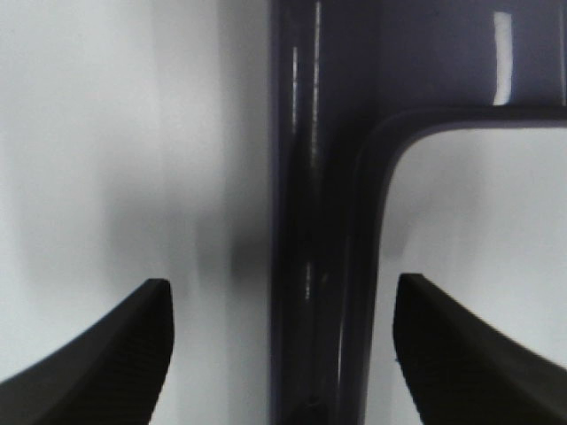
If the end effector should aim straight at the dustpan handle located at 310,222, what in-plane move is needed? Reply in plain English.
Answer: 9 mm right and 16 mm up to line up with the dustpan handle located at 310,222.
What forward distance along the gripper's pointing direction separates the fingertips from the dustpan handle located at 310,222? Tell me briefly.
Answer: Around 20 mm forward.
